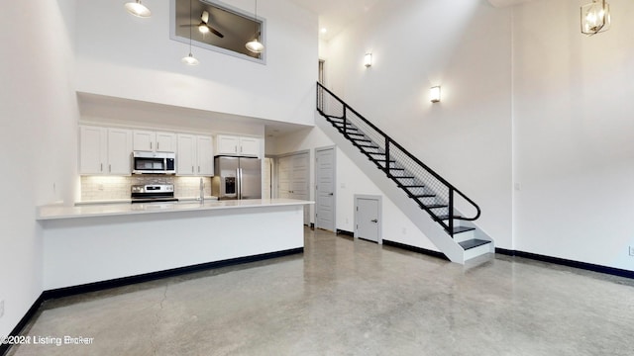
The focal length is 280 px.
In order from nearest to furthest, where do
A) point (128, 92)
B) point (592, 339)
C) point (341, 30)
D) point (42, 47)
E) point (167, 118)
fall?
point (592, 339) → point (42, 47) → point (128, 92) → point (167, 118) → point (341, 30)

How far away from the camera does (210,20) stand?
6062mm

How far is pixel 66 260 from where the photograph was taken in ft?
10.2

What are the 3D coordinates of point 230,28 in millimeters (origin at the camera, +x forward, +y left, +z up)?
(6309, 1967, 3405)

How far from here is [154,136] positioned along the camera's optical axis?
583 cm

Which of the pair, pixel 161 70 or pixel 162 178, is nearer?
pixel 161 70

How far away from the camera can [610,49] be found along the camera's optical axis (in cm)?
375

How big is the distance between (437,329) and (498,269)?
2.22m

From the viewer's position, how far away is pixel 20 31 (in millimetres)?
2340

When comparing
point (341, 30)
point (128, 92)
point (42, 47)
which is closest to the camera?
point (42, 47)

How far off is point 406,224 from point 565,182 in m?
2.41

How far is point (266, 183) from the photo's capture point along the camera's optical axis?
9.43 m

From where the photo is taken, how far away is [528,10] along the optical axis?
4.46 m

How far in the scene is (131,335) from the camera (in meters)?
2.34

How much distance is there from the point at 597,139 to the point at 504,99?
53.6 inches

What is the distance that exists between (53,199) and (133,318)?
6.38ft

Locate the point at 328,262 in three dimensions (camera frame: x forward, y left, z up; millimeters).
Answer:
(4363, -179, -1329)

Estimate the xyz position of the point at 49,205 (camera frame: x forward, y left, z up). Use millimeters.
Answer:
(3076, 2965, -301)

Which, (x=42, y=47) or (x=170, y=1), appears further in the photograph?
(x=170, y=1)

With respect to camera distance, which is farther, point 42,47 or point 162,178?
point 162,178

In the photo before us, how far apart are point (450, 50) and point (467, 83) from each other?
0.80m

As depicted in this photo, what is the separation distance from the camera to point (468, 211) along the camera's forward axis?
514cm

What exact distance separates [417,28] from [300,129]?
141 inches
